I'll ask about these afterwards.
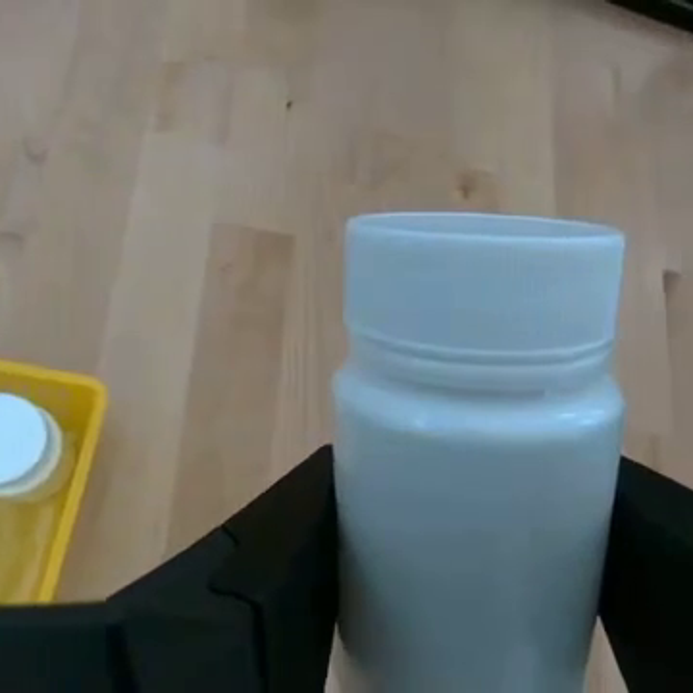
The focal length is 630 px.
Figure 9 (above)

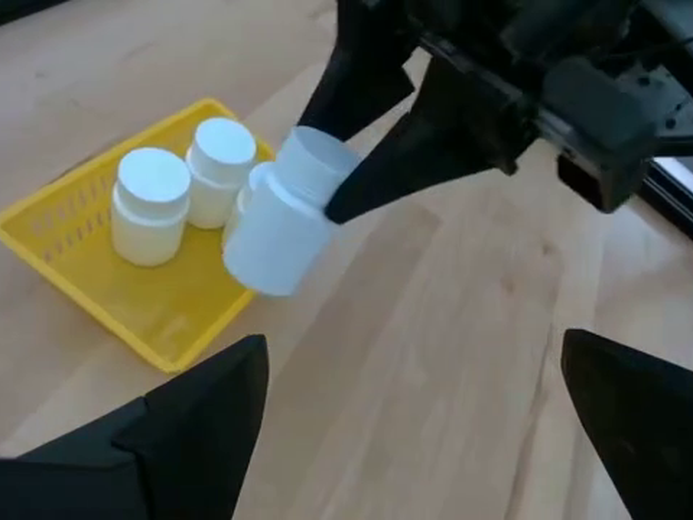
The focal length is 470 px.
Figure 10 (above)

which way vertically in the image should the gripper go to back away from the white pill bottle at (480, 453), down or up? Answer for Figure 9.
Down
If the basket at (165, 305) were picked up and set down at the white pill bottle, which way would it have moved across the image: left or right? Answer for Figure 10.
Right
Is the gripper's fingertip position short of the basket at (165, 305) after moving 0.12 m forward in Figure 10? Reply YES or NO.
YES
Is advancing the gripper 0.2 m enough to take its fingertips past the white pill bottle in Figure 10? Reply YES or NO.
YES
